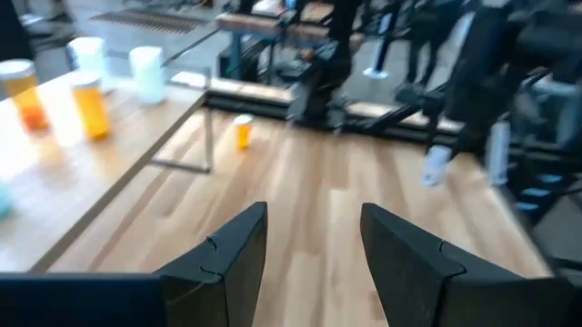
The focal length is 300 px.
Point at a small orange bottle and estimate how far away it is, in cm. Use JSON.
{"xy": [85, 78], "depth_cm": 26.4}
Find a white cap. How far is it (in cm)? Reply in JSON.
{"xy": [16, 68], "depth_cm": 26.3}
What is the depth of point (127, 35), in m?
3.50
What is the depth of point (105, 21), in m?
3.88
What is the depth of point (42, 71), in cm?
266.6
